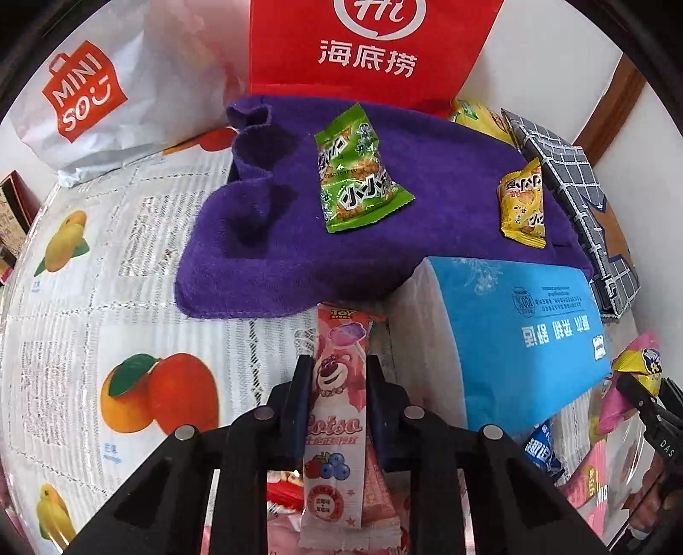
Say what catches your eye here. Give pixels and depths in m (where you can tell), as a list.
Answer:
- white shopping bag (107, 86)
- long pink Lotso snack bar (335, 410): 0.094 m
- blue tissue pack (512, 337): 0.093 m
- green snack packet (357, 171): 0.152 m
- yellow snack packet (523, 205): 0.190 m
- purple towel (273, 239): 0.159 m

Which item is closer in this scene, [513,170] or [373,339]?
[373,339]

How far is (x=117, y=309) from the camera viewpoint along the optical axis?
12.4cm

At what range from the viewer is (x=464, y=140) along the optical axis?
248 millimetres

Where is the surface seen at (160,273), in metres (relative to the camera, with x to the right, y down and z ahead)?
(-0.113, -0.015, 0.141)

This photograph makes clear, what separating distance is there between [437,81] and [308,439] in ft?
1.044

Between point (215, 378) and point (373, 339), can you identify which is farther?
point (373, 339)

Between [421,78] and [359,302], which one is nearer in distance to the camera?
[359,302]

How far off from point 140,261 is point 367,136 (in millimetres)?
170

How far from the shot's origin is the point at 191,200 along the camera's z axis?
0.170m

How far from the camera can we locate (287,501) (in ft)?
0.294

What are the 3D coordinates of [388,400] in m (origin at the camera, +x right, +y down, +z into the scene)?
(0.018, 0.037, 0.087)

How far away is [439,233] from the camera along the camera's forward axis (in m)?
0.188

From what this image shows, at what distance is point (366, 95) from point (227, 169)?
0.159 meters

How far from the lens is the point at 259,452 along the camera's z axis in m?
0.063

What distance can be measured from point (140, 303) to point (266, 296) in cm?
8.9

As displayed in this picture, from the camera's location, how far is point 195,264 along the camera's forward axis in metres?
0.115

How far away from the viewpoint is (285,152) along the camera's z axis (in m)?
0.200
